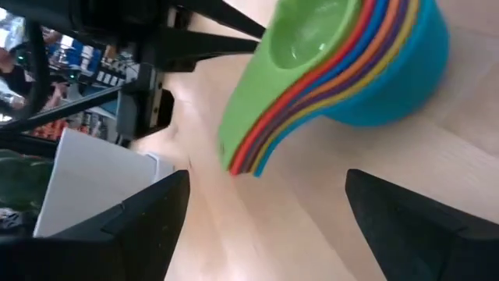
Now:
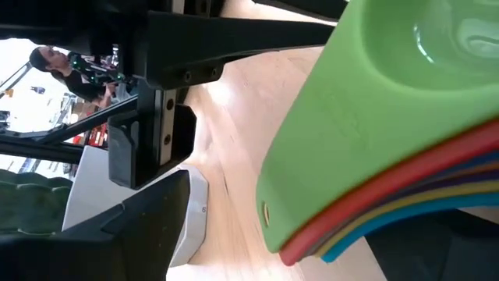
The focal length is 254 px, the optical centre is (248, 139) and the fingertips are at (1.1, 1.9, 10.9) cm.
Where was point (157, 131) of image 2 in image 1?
[150, 103]
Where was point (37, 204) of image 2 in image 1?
[15, 178]
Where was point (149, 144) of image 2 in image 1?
[143, 113]
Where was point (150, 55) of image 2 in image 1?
[159, 49]
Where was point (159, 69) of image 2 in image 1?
[163, 58]
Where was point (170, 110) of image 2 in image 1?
[159, 89]
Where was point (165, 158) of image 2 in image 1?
[153, 123]
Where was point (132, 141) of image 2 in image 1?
[139, 107]
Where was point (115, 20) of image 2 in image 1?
[132, 28]
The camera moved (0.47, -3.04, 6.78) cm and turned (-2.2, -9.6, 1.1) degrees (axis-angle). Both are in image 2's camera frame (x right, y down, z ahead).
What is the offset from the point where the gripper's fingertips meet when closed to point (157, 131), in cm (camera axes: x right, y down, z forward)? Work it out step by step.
In image 1: (150, 103)
Lens distortion: small
Corrected for the turn = (150, 103) rotated by (2.2, 9.6, -1.1) degrees = (195, 96)
Shift in x = 195 - 157 = 38 px
Pixels from centre = 195 - 248 = -53 px
Depth = (focal length * move right - pixels from centre * move ahead) / shift = (254 * 0.47 - (-53) * 6.78) / 38 = (119.38 - (-359.34)) / 38 = 478.72 / 38 = 12.6 cm
Right of the camera = (x - centre x) * depth / focal length = (157 - 248) * 12.6 / 254 = -4.5 cm
Down from the camera = (y - centre y) * depth / focal length = (131 - 139) * 12.6 / 254 = -0.4 cm
Offset = (right, down, depth) - fingertips = (-4.5, -0.4, 12.6) - (1.1, 1.9, 10.9) = (-5.6, -2.3, 1.7) cm
Would closing now pinch that exact spot? no
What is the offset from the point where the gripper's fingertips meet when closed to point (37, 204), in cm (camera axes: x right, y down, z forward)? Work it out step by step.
In image 1: (15, 178)
Lens distortion: small
Corrected for the turn = (15, 178) rotated by (2.2, 9.6, -1.1) degrees = (85, 167)
Shift in x = 85 - 37 = 48 px
Pixels from centre = 85 - 248 = -163 px
Depth = (focal length * move right - pixels from centre * move ahead) / shift = (254 * 0.47 - (-163) * 6.78) / 48 = (119.38 - (-1105.14)) / 48 = 1224.52 / 48 = 25.5 cm
Right of the camera: about -21.6 cm
Down from the camera: about 6.7 cm
Offset = (right, down, depth) - fingertips = (-21.6, 6.7, 25.5) - (1.1, 1.9, 10.9) = (-22.7, 4.8, 14.6) cm
Would closing now pinch that exact spot? no
